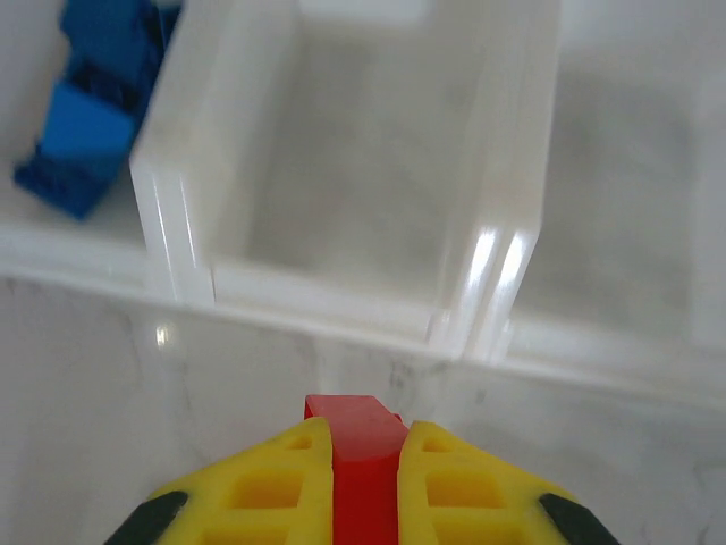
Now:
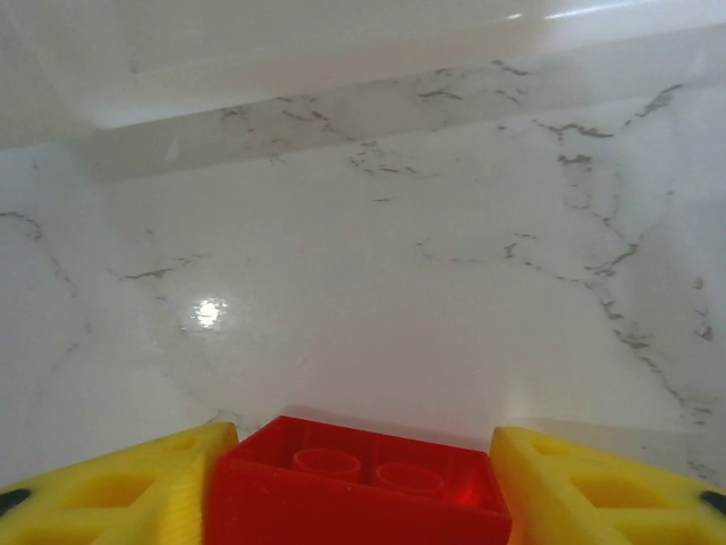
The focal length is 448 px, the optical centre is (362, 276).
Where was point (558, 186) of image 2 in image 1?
[385, 391]
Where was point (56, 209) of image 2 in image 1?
[142, 316]
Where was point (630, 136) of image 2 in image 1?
[422, 379]
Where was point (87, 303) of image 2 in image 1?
[142, 372]
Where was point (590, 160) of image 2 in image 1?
[402, 384]
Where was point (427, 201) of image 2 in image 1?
[325, 378]
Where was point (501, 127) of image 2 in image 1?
[370, 355]
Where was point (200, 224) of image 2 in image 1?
[215, 351]
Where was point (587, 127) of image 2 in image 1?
[406, 368]
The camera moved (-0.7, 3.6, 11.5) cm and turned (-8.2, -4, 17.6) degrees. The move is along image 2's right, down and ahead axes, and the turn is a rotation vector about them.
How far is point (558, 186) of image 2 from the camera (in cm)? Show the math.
Match in image 1: (385, 391)
Lens distortion: small
Corrected for the turn = (385, 391) rotated by (8.2, 4, -17.6) degrees = (439, 310)
Disparity in y = 310 − 186 = 124 px
Pixels from centre = 310 − 276 = 34 px
Depth = (focal length × move down − pixels from centre × move ahead) ÷ disparity = (448 × 3.6 − 34 × 11.5) ÷ 124 = (1612.8 − 391) ÷ 124 = 1221.8 ÷ 124 = 9.9 cm
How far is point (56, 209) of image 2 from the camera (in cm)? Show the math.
Match in image 1: (142, 316)
Lens distortion: small
Corrected for the turn = (142, 316) rotated by (8.2, 4, -17.6) degrees = (193, 310)
Disparity in x = 193 − 56 = 137 px
Pixels from centre = 193 − 362 = -169 px
Depth = (focal length × move right − pixels from centre × move ahead) ÷ disparity = (448 × (-0.7) − (-169) × 11.5) ÷ 137 = (-313.6 − (-1943.5)) ÷ 137 = 1629.9 ÷ 137 = 11.9 cm
